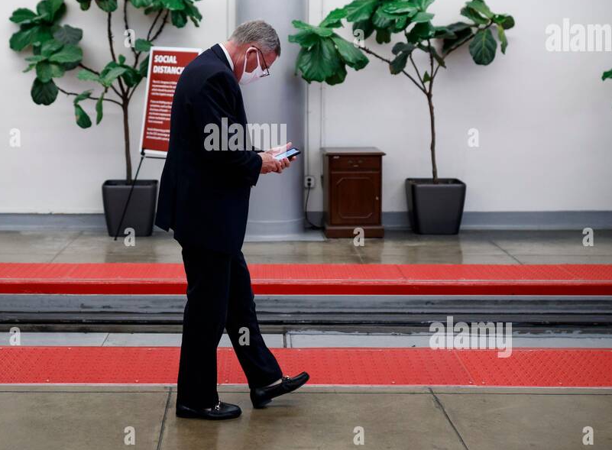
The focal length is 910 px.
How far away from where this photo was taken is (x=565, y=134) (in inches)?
337

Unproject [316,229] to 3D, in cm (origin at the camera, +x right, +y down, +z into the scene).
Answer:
(10, 4, 835)

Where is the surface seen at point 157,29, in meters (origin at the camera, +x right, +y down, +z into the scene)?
(-1.35, -1.78, 8.10)

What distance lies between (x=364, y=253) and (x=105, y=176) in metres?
2.62

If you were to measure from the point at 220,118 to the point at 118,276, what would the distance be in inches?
113

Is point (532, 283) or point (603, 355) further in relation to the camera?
point (532, 283)

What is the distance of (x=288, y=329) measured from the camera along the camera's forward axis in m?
5.60

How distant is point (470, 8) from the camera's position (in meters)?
7.88

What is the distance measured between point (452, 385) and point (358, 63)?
3.68 meters

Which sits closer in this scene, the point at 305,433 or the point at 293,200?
the point at 305,433

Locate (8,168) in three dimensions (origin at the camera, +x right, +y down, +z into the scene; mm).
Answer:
(-2751, -520, 8224)

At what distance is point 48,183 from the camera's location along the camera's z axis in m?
8.28

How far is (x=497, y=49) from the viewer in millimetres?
8403

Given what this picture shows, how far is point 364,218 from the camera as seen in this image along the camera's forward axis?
7.93 m

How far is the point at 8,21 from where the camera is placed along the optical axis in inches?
318

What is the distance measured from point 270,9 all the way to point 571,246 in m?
3.21

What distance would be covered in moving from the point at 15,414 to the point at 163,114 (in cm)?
398

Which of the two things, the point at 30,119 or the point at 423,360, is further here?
the point at 30,119

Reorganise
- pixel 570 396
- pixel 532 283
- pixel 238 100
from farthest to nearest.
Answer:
pixel 532 283 > pixel 570 396 > pixel 238 100

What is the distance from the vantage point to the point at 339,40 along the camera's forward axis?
7.45 m

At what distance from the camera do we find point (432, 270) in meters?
6.58

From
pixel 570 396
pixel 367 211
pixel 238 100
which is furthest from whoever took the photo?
pixel 367 211

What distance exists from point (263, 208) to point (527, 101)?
2.68 meters
